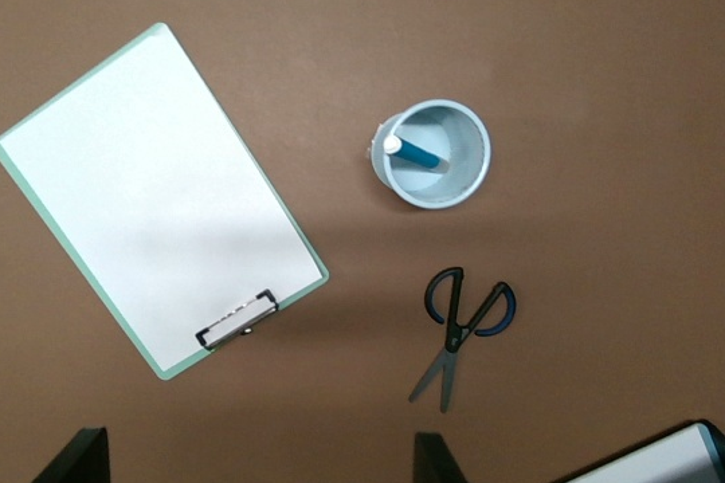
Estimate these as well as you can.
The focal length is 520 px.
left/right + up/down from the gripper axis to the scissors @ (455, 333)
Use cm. Right by 18 cm and down by 7 cm
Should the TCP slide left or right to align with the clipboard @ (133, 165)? Left
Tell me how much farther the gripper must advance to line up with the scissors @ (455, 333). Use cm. About 39 cm
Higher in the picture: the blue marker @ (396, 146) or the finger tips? The blue marker @ (396, 146)
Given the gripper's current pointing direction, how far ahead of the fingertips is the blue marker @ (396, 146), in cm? About 26 cm
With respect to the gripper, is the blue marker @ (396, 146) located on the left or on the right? Right
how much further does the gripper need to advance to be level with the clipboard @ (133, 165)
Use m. About 0.39 m
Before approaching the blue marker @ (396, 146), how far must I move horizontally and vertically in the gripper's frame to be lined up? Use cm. Right by 9 cm and up by 12 cm
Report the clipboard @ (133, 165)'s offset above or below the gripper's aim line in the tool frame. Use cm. Up by 11 cm
